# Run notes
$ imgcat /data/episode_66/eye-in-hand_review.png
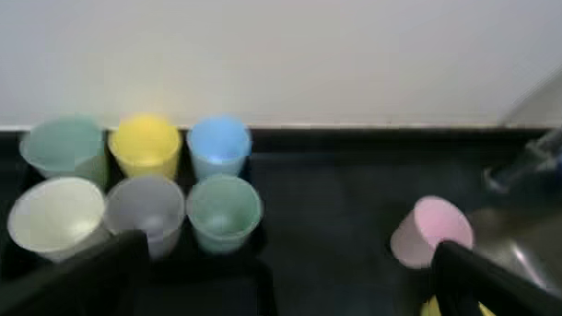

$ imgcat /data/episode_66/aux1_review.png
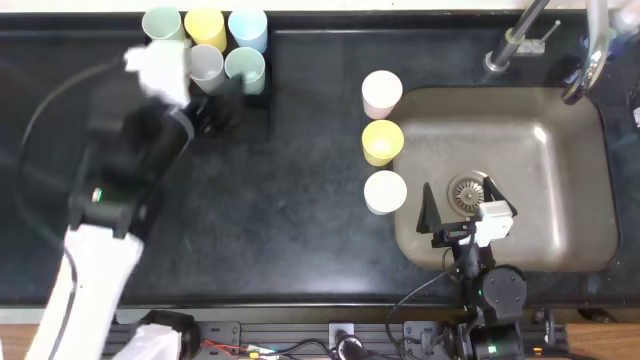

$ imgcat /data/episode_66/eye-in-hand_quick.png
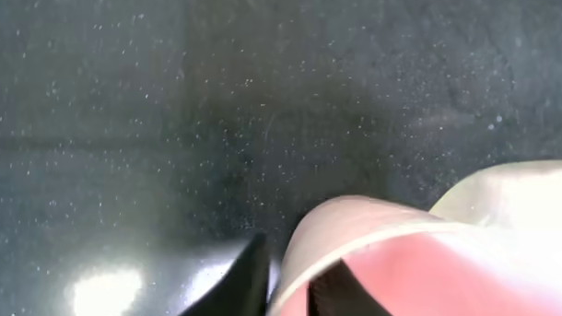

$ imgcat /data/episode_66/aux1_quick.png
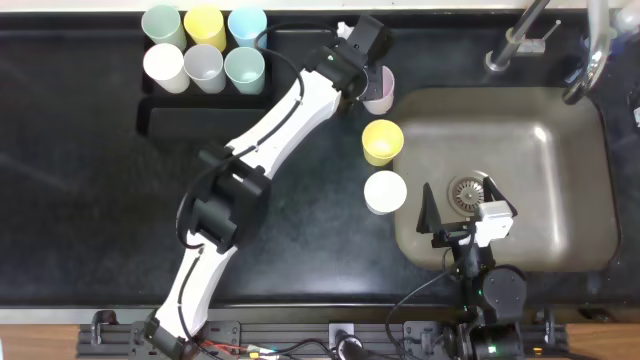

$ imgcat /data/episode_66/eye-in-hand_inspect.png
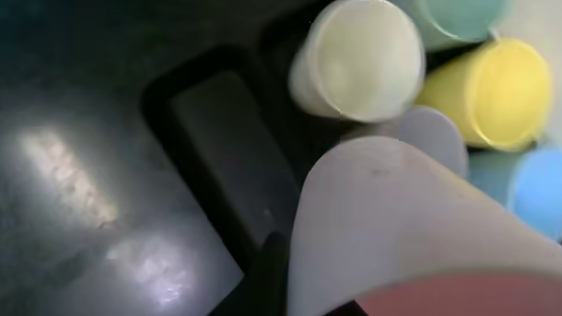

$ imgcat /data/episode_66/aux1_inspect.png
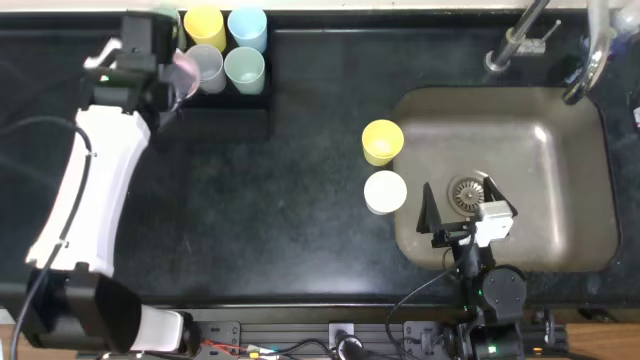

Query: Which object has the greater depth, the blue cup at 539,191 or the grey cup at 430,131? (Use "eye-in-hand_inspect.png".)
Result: blue cup
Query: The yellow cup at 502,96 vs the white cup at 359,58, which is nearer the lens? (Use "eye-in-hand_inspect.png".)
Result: white cup
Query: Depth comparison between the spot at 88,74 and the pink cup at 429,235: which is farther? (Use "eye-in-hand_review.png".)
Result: pink cup at 429,235
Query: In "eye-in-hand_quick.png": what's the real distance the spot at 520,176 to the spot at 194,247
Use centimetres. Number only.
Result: 18.5
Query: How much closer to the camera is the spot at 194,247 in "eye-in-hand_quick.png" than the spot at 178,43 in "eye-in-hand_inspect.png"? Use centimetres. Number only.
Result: 10.9
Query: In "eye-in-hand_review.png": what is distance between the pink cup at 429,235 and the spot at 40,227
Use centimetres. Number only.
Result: 43.9
